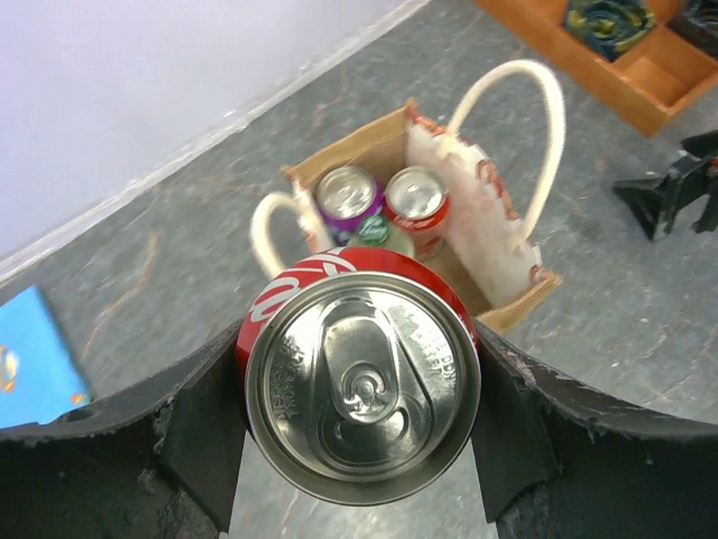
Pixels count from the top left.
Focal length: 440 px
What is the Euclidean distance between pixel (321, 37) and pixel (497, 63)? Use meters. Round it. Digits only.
0.24
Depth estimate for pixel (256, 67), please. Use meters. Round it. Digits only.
0.55
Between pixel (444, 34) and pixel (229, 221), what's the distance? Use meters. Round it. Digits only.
0.39
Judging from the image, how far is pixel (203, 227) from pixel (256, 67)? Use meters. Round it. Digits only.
0.21
